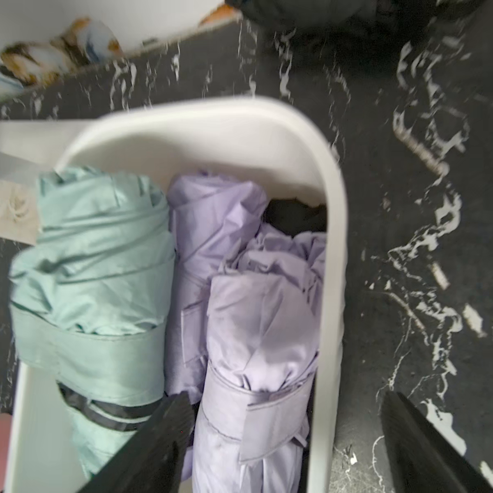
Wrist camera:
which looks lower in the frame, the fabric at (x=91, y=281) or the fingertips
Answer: The fingertips
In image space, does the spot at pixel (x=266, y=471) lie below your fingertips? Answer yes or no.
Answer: Yes
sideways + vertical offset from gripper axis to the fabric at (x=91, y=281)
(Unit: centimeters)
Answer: 8.3 centimeters left, 2.5 centimeters up
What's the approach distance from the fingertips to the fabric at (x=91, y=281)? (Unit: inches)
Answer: ~1.4 inches
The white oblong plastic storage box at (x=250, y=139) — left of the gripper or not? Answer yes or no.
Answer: Yes
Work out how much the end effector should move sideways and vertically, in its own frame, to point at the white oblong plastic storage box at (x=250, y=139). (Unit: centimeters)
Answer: 2.0 centimeters left, 7.2 centimeters up
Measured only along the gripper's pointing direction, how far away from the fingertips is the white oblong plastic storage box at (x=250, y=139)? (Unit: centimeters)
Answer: ~8.5 centimeters
